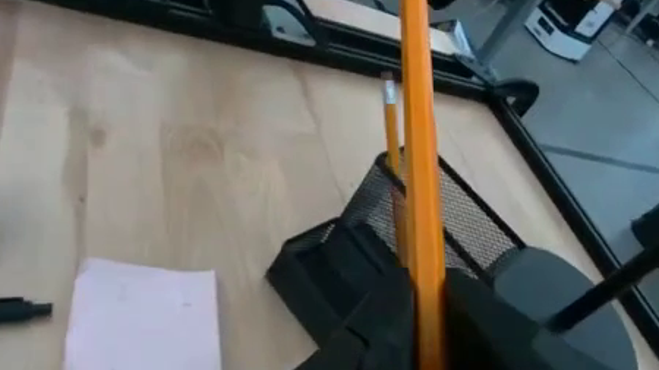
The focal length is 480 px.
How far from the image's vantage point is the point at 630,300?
0.46m

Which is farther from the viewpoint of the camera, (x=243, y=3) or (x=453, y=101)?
(x=453, y=101)

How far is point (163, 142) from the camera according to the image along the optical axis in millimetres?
368

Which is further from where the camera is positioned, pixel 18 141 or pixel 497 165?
pixel 497 165

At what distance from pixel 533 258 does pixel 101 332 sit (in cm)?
34.4

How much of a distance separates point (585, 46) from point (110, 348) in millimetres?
4189

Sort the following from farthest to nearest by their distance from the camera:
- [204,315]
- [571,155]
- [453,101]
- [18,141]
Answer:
[571,155]
[453,101]
[18,141]
[204,315]

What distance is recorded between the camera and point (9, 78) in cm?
35.2

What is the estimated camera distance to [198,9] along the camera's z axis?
47.6 centimetres

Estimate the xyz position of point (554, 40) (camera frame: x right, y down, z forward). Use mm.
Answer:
(1755, -1132, 3569)

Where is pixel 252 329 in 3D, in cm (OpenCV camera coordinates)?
(-4.7, 8.9, 29.3)

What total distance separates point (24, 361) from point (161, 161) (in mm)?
158

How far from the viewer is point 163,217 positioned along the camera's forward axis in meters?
0.32

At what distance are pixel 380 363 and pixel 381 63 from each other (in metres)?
0.53

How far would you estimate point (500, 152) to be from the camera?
577 mm

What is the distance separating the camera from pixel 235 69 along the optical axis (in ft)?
1.53

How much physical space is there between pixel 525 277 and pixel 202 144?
28.9cm

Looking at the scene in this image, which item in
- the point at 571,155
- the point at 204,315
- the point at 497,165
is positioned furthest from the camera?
the point at 571,155

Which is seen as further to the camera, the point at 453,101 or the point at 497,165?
the point at 453,101

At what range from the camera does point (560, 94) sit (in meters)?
3.18

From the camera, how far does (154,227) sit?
316mm

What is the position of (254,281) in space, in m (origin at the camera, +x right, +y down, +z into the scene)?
(-0.049, 0.064, 0.317)

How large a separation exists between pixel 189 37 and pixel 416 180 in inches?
16.55
